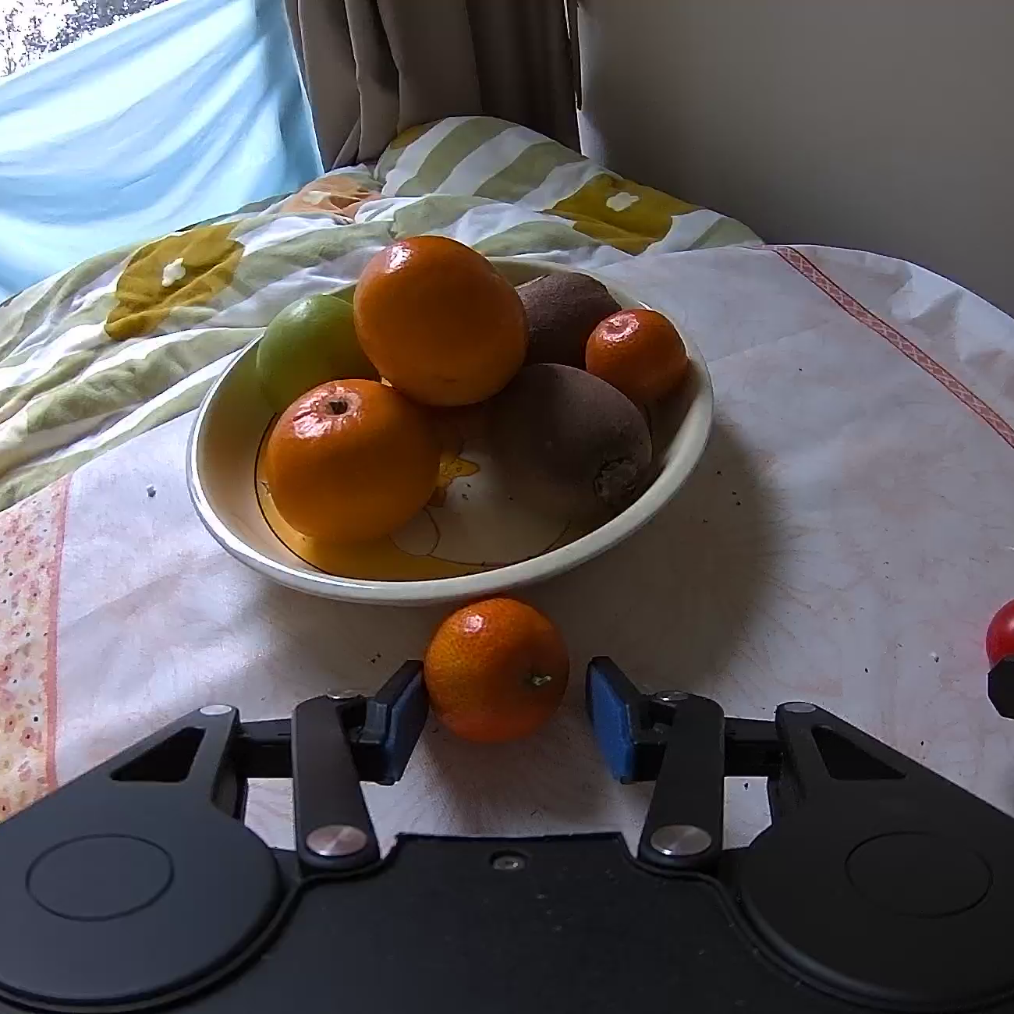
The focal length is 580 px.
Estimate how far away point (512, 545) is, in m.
0.193
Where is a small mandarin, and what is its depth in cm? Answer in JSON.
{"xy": [496, 668], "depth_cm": 13.1}
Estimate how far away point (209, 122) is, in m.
0.954
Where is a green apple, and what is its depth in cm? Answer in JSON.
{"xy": [307, 351], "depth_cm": 20.8}
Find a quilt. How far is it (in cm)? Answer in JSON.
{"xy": [151, 296], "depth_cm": 70.7}
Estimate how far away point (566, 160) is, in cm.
85.5
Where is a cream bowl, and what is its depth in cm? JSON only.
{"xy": [682, 468], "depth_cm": 17.0}
